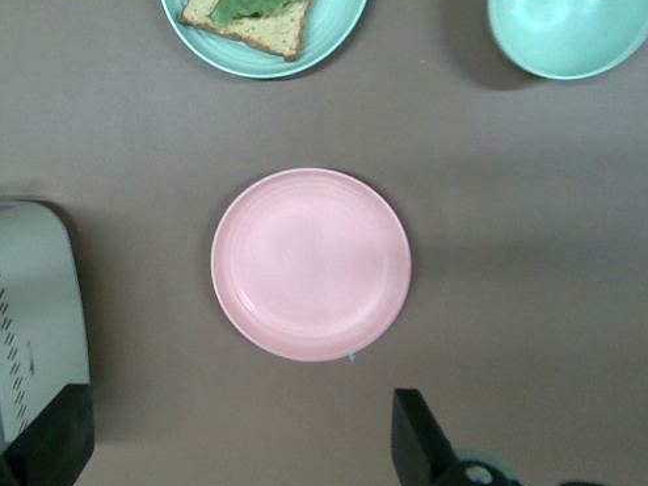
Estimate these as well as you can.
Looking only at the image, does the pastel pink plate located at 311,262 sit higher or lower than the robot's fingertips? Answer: higher
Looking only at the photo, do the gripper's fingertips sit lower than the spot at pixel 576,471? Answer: no
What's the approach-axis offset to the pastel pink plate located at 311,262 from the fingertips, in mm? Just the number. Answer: 366
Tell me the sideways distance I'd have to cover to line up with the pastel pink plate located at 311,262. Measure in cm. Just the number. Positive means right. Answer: 4.7
